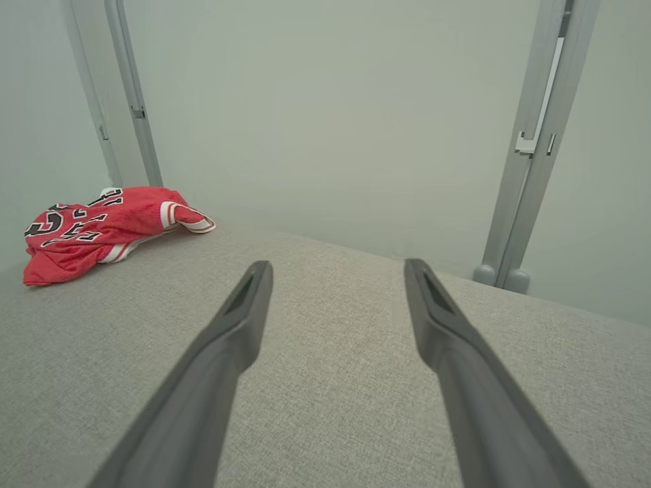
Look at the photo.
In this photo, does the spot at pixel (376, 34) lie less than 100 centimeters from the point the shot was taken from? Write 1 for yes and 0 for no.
1
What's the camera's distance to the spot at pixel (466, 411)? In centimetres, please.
About 6.5 centimeters.
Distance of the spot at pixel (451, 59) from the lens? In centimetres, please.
51.1 centimeters or so.
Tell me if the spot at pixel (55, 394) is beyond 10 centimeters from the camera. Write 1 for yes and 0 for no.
1
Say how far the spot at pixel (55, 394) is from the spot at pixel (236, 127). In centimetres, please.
Somewhere around 62.8 centimeters.
